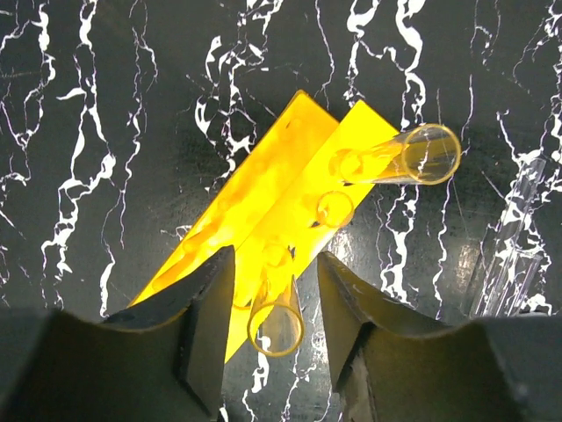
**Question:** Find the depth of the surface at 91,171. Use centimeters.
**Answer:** Around 28.5 cm

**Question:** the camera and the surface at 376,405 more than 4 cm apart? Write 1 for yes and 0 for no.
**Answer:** 1

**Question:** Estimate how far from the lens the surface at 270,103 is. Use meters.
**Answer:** Around 0.283 m

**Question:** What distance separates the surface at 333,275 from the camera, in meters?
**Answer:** Around 0.122 m

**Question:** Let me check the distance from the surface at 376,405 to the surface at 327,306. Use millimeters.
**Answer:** Around 63 mm

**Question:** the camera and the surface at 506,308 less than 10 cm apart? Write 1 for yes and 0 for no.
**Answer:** 0

